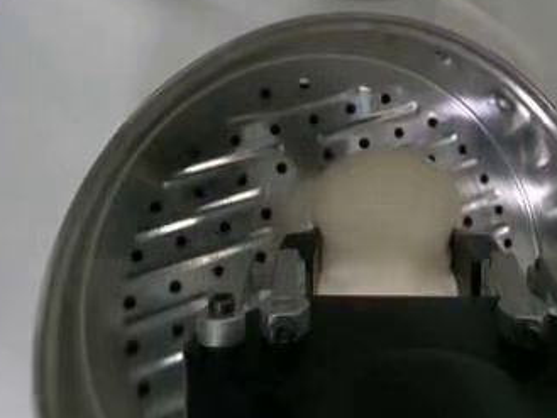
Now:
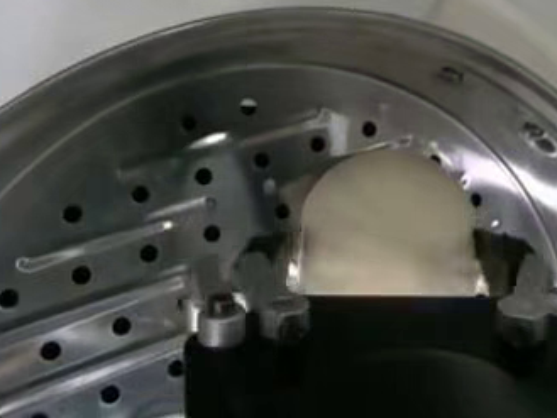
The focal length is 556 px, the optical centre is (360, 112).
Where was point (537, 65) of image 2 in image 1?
[520, 61]
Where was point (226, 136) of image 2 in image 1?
[289, 103]
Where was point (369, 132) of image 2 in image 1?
[386, 101]
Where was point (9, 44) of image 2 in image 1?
[116, 53]
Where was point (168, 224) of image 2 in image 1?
[255, 161]
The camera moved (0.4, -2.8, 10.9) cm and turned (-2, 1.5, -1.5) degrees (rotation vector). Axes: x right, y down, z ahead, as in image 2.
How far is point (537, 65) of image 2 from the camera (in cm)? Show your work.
Match in image 1: (520, 61)
Lens distortion: small
Without the rotation = (520, 61) rotated by (2, -1.5, 1.5) degrees = (506, 46)
Disparity in x = 506 - 537 = -31 px
Pixels from centre = 506 - 360 = 146 px
Depth = (focal length * move right - pixels from centre * move ahead) / disparity = (556 * 0.4 - 146 * 10.9) / (-31) = (222.4 - 1591.4) / (-31) = -1369 / (-31) = 44.2 cm
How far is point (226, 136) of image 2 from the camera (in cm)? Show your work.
Match in image 1: (289, 103)
Lens distortion: small
Without the rotation = (289, 103) rotated by (2, -1.5, 1.5) degrees = (275, 81)
Disparity in y = 81 - 136 = -55 px
Pixels from centre = 81 - 112 = -31 px
Depth = (focal length * move down - pixels from centre * move ahead) / disparity = (556 * (-2.8) - (-31) * 10.9) / (-55) = (-1556.8 - (-337.9)) / (-55) = -1218.9 / (-55) = 22.2 cm
